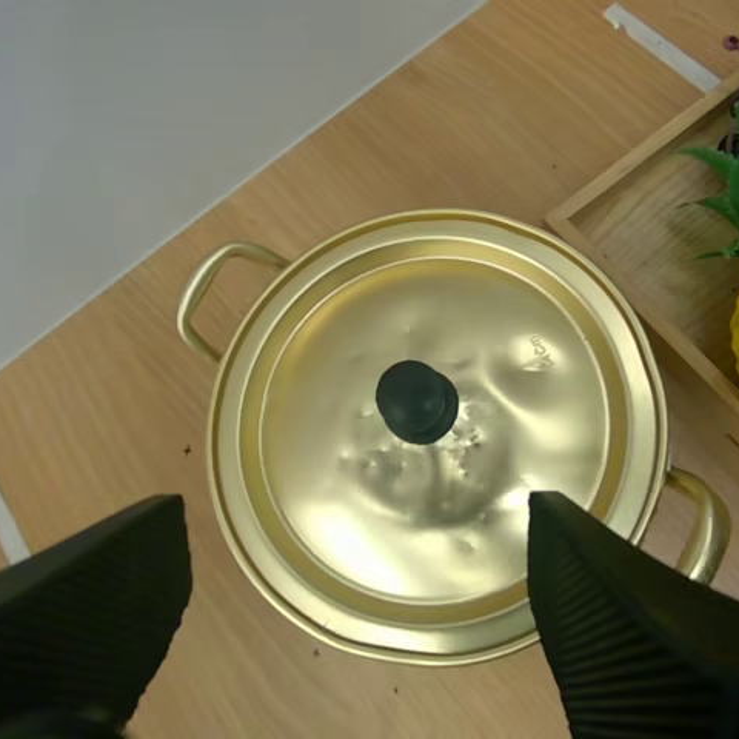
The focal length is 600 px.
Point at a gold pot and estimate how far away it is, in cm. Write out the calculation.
Pixel: (220, 447)
Opposite edges: (260, 594), (601, 273)
Apparent span = √((601 - 260)² + (594 - 273)²) = 468 px
Actual span ≈ 17.0 cm
Distance from the camera = focal length · actual span / apparent span = 600 · 17.0 / 468 = 21.8 cm
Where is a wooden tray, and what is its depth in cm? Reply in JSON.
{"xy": [641, 231], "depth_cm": 29.7}
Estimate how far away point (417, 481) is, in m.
0.213
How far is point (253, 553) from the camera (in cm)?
21.9
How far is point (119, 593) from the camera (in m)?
0.092
